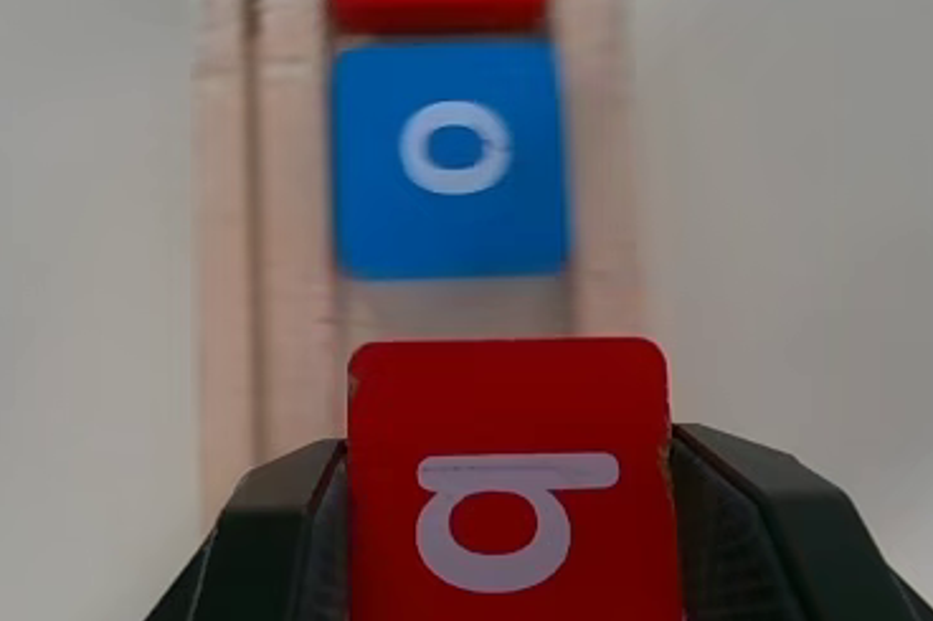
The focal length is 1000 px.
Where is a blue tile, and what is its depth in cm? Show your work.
Location: (450, 130)
Endpoints: (444, 45), (453, 275)
Apparent size = √((453 − 444)² + (275 − 45)²) = 230 px
Actual size ≈ 2.8 cm
Distance from the camera = focal length × actual size ÷ apparent size = 1000 × 2.8 ÷ 230 = 12.2 cm
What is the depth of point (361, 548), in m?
0.095
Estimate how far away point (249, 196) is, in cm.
12.5
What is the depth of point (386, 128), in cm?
12.1
